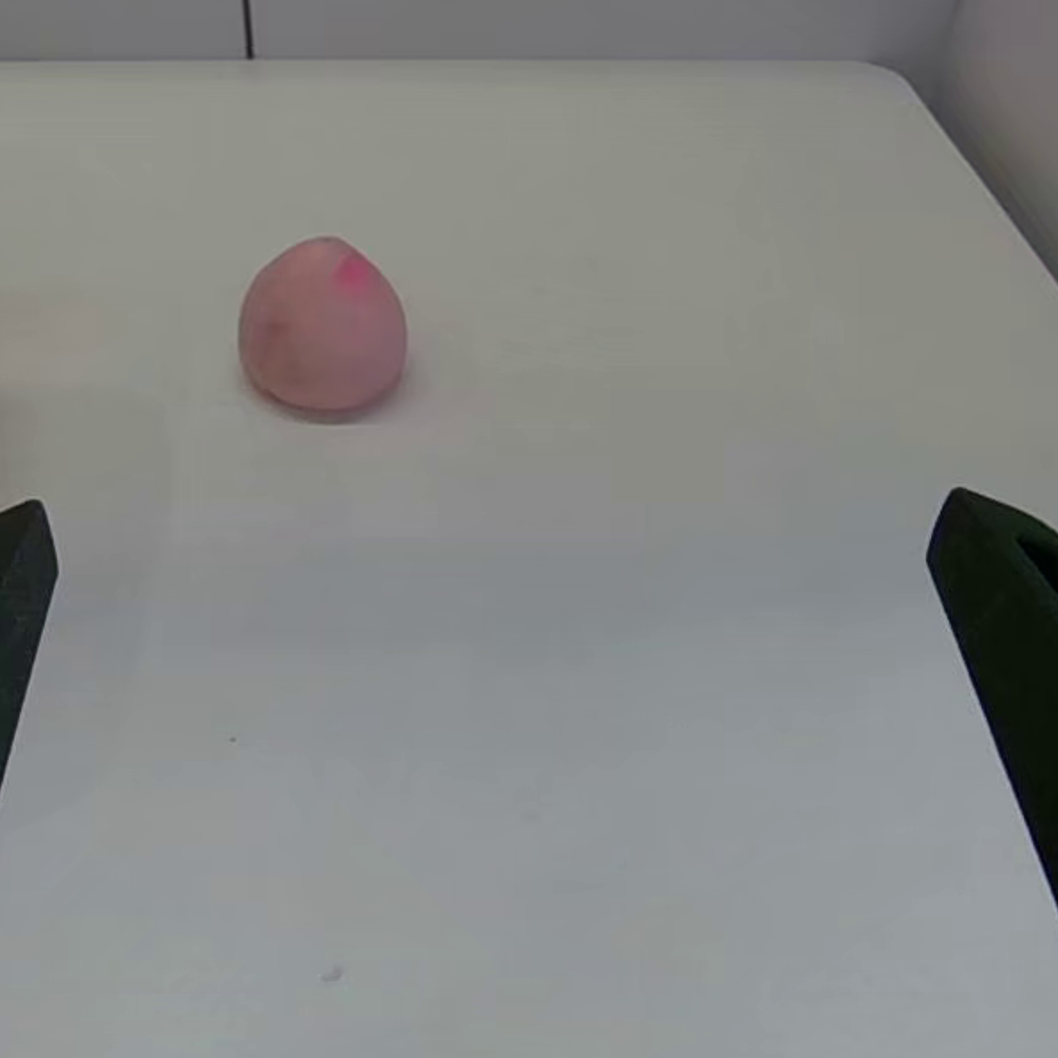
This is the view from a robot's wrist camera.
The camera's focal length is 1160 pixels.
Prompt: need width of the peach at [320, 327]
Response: Around 5.9 centimetres, I'd say.

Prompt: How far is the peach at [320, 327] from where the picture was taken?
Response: 39.4 centimetres.

